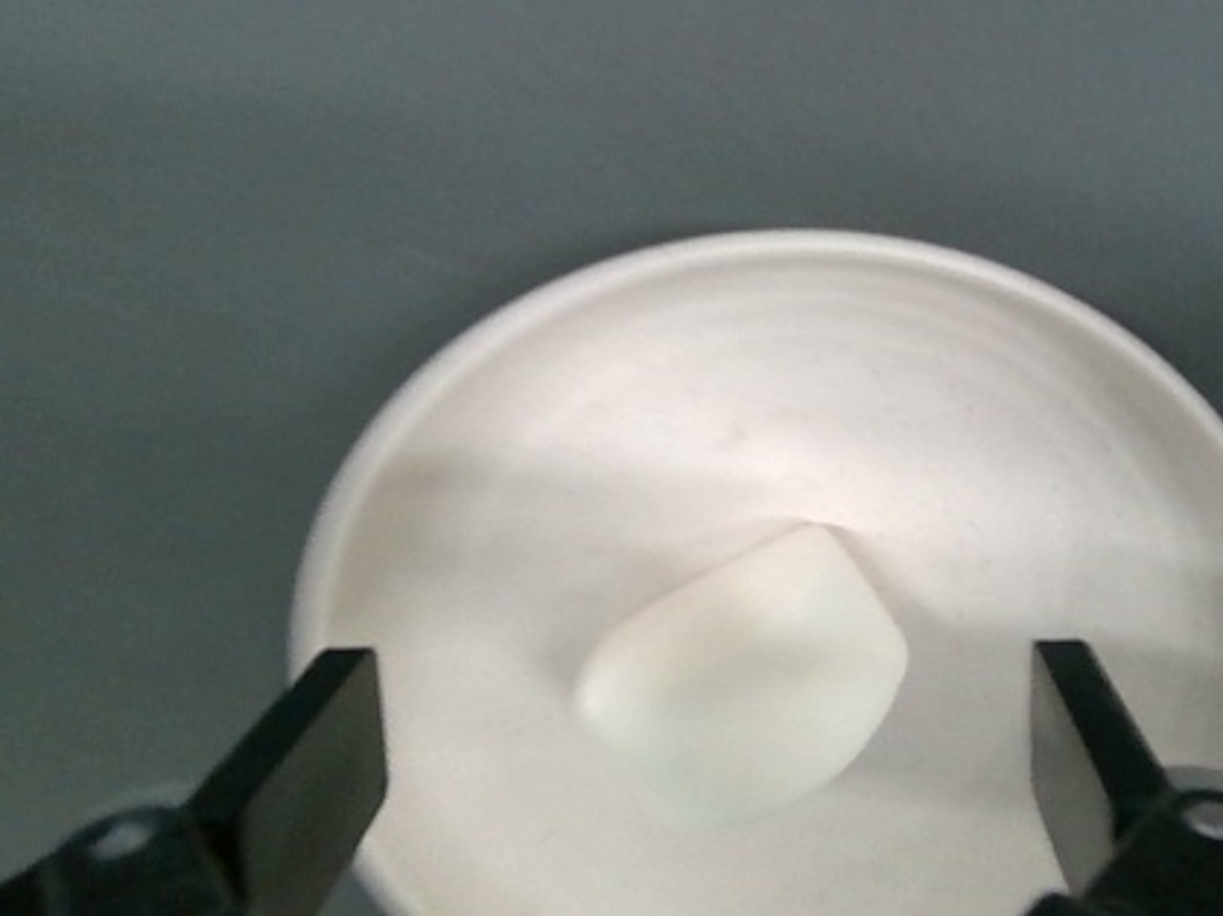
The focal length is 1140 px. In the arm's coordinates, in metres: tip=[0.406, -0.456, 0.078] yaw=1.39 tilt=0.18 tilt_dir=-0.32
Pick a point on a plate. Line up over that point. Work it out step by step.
Plate: at (710, 395)
Going straight down, the gripper lands at: (742, 489)
Offset right in the picture ≈ -0.006 m
Offset up in the picture ≈ 0.021 m
Picture right, in the arm's axes = (cos(yaw), sin(yaw)) = (cos(1.39), sin(1.39)) = (0.180, 0.984)
Picture up, in the arm's axes = (-sin(yaw), cos(yaw)) = (-0.984, 0.180)
Move = offset right × picture right + offset up × picture up = -0.006 × (0.180, 0.984) + 0.021 × (-0.984, 0.180) = (-0.022, -0.002) m
Target = tip + move = (0.406, -0.456) + (-0.022, -0.002) = (0.384, -0.458) m
Length of the move = √((-0.022)² + (-0.002)²) = 0.022 m
Lined up before moving (within 0.02 m)? 0.022 ≥ 0.02, so no
